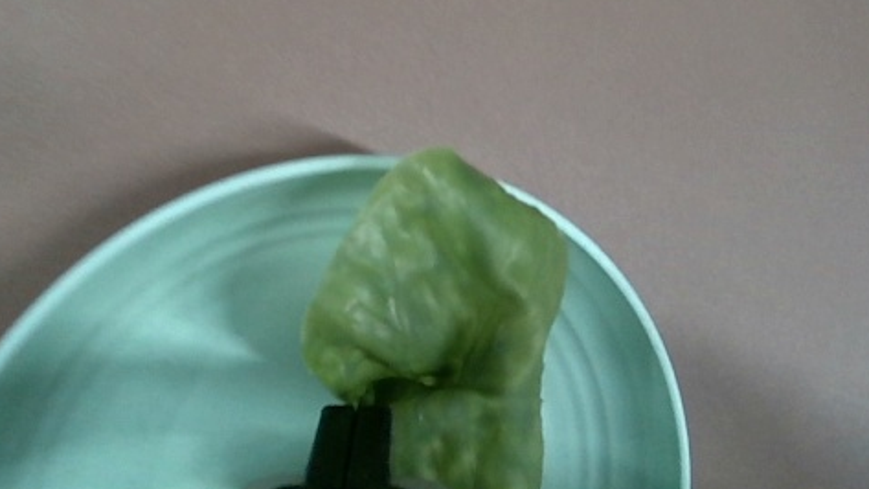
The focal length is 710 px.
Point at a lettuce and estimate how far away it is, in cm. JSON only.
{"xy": [441, 306], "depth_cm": 15.5}
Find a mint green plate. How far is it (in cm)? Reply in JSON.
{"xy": [140, 361], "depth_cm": 17.0}
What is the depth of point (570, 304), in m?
0.21
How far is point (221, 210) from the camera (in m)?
0.16
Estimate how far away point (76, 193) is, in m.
0.17
